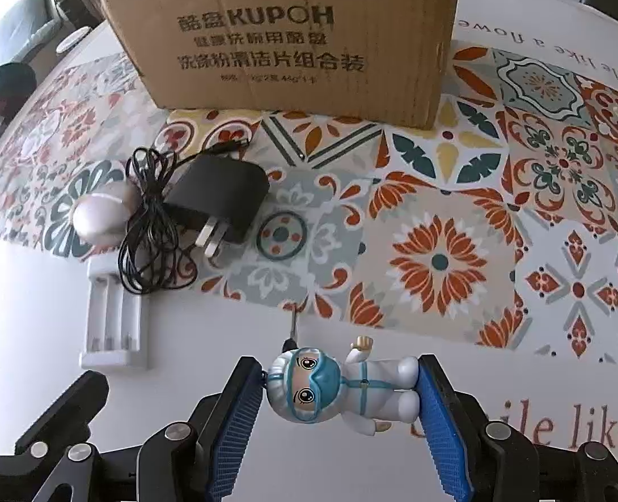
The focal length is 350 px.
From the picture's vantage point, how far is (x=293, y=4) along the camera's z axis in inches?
6.15

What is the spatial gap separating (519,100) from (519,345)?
0.662 feet

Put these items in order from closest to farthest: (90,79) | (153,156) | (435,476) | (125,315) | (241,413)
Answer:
1. (241,413)
2. (435,476)
3. (125,315)
4. (153,156)
5. (90,79)

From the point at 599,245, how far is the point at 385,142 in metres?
0.161

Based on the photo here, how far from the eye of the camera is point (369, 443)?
0.147m

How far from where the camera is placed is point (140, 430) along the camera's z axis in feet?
0.536

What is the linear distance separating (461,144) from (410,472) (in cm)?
20.4

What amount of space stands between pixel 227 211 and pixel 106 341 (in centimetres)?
10.9

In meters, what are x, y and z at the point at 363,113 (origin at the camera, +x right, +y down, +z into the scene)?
(0.036, -0.095, 0.225)

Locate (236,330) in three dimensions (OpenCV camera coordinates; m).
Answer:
(-0.039, 0.042, 0.182)

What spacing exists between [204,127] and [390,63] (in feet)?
0.497

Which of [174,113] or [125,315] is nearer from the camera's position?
[125,315]

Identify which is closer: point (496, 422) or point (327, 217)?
point (496, 422)

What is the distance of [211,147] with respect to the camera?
0.234 meters

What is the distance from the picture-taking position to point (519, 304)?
164 mm

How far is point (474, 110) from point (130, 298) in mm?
273

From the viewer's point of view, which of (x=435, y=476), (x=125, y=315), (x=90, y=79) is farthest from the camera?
(x=90, y=79)

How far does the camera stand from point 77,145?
0.945 ft

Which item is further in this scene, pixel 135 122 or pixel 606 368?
pixel 135 122

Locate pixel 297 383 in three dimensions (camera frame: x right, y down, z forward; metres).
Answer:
(-0.004, 0.039, 0.097)

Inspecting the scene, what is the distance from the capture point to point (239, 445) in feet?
0.269

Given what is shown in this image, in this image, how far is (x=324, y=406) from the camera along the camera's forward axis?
0.309ft

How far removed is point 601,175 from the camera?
19.1cm
